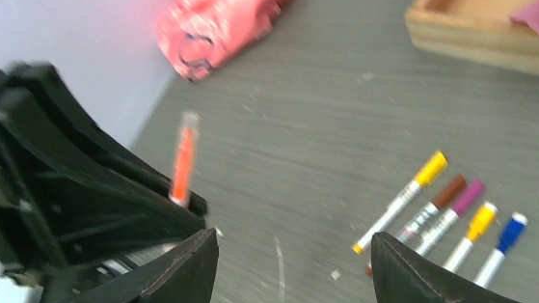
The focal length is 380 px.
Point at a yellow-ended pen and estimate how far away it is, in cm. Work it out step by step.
Position in the image: (435, 165)
Edge pixels: (357, 253), (444, 155)
Size in the image = √((444 - 357)² + (253 - 155)²) = 131 px
True size ≈ 14.0 cm
Depth = focal length · true size / size in the image = 380 · 14.0 / 131 = 40.6 cm
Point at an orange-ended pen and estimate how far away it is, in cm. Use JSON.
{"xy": [189, 130], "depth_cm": 20.1}
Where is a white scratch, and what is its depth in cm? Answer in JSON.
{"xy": [279, 251], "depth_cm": 46.8}
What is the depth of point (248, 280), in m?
0.472
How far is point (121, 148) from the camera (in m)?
0.222
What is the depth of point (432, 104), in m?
0.448
